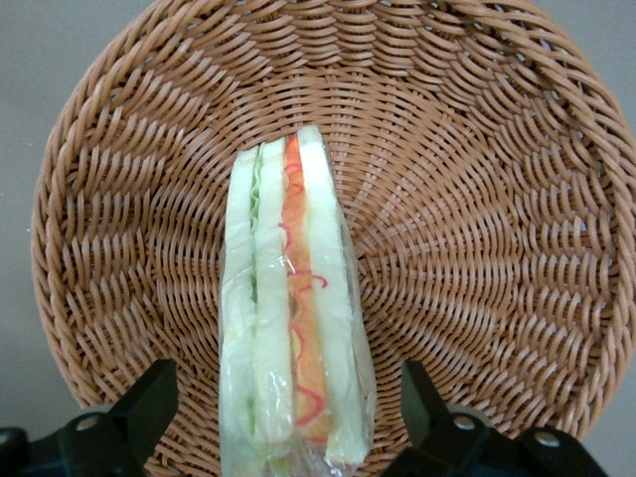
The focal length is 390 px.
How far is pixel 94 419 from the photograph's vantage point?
107 millimetres

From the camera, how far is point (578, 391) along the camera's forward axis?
18.7 centimetres

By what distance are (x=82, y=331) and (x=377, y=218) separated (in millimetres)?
170

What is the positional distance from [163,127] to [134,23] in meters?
0.050

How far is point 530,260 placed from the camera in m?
0.216

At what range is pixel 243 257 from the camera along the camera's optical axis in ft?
0.497

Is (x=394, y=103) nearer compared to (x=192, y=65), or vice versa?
(x=192, y=65)

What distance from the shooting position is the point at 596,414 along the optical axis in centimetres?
18.5

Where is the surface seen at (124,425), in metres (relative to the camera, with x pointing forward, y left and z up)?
(0.112, 0.057, -0.053)

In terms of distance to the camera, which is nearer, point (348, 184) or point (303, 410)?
point (303, 410)

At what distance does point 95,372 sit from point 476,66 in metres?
0.246

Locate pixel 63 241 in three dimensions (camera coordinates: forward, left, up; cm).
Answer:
(19.0, 12.8, 0.1)

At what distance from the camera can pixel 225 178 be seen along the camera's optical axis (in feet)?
0.711

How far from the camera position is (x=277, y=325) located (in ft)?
0.437

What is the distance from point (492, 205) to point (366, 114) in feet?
0.282

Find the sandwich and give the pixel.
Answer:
(293, 327)

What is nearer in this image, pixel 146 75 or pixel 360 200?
pixel 146 75

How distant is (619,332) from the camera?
0.173 m
